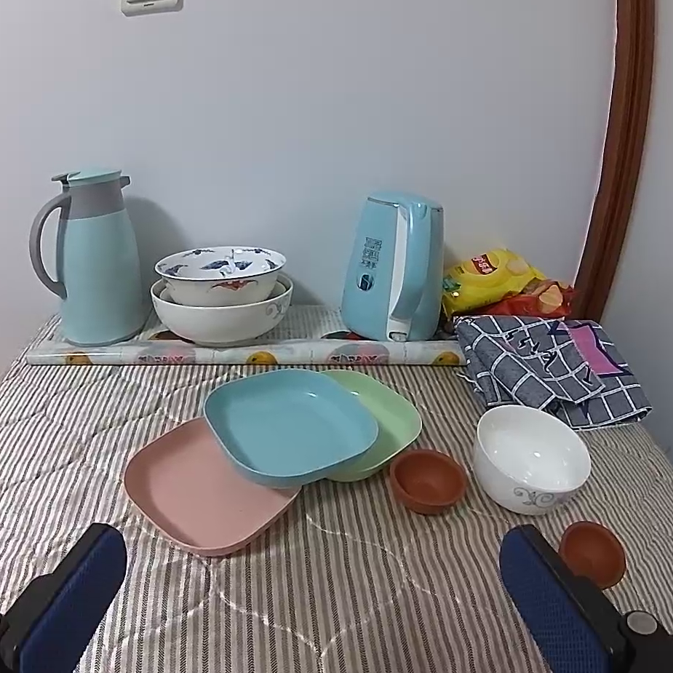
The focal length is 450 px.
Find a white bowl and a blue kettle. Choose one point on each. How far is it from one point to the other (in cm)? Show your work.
White bowl: pixel (530, 460), depth ≈ 41.9 cm
Blue kettle: pixel (392, 289), depth ≈ 56.3 cm
Gap across the image ≈ 23.8 cm
Depth gap = 56.3 - 41.9 = 14.4 cm
Total distance = √(gap across the image² + depth gap²) = √(23.8² + 14.4²) = 27.8 cm
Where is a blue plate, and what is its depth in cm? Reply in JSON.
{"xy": [291, 424], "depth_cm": 42.0}
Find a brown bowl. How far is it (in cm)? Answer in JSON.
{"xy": [428, 480], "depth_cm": 40.9}
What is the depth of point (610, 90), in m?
0.532
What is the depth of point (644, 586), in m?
0.312
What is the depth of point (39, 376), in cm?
50.8
